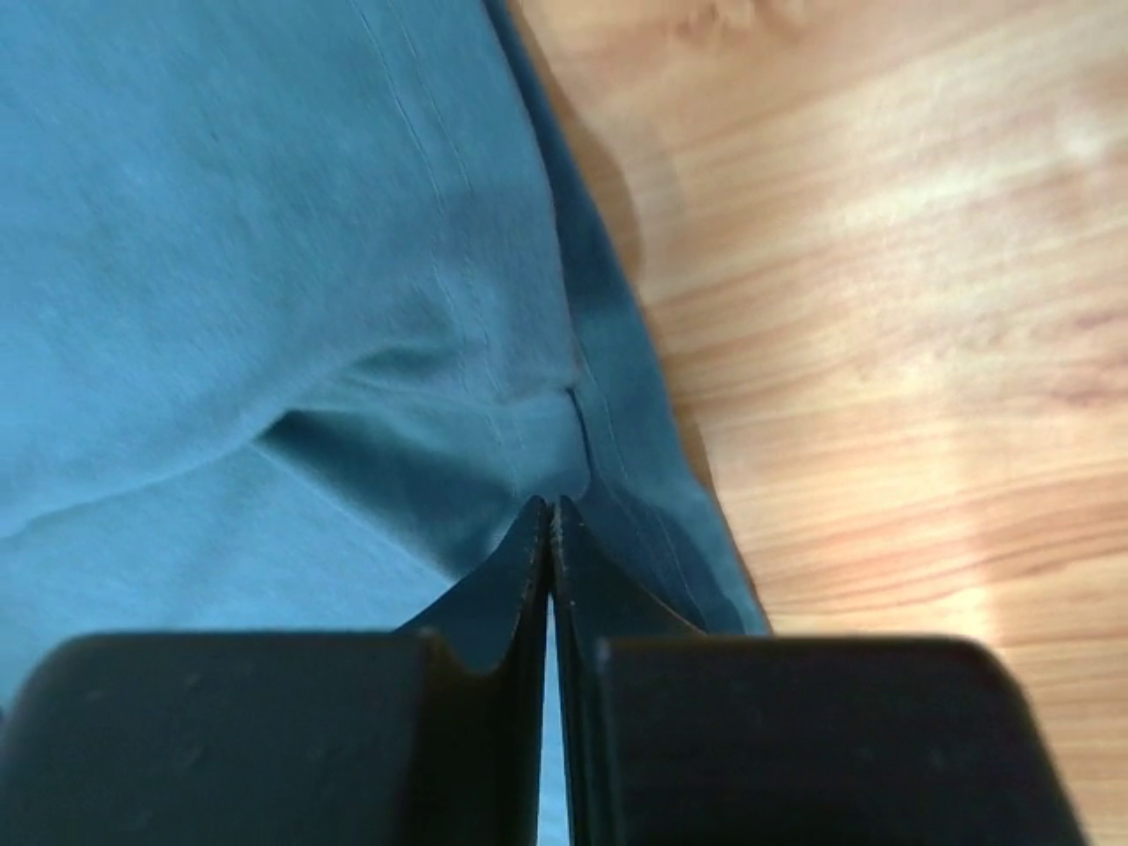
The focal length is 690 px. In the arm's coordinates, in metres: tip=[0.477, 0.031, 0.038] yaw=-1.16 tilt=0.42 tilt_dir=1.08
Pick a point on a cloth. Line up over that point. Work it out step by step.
Cloth: pixel (319, 316)
Spot straight below the gripper: (562, 488)
Gap right in the image ~ -0.049 m
Gap up in the image ~ 0.041 m
Image right, in the arm's axes = (cos(yaw), sin(yaw)) = (cos(-1.16), sin(-1.16)) = (0.399, -0.917)
Image up, in the arm's axes = (-sin(yaw), cos(yaw)) = (0.917, 0.399)
Move = gap right * image right + gap up * image up = -0.049 * (0.399, -0.917) + 0.041 * (0.917, 0.399) = (0.018, 0.061) m
Goal = tip + move = (0.477, 0.031) + (0.018, 0.061) = (0.495, 0.092) m
Distance to move = sqrt(0.018**2 + 0.061**2) = 0.064 m
Already lined up (within 0.02 m)? 0.064 >= 0.02, so no
